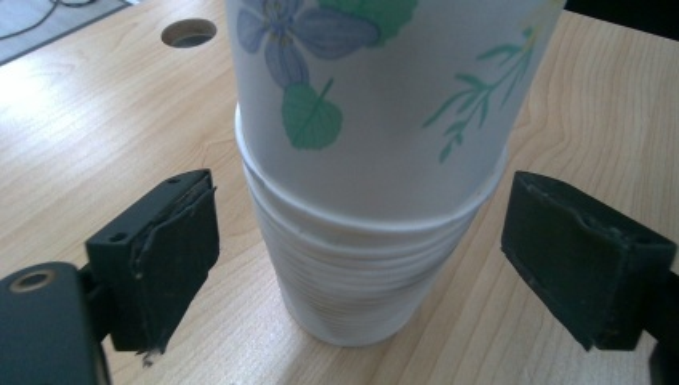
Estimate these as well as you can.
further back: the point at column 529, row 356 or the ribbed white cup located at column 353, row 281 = point at column 529, row 356
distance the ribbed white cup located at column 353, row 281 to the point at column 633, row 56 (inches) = 14.2
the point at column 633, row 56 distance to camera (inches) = 12.0
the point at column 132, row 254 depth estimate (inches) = 2.7
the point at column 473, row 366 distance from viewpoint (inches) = 6.2
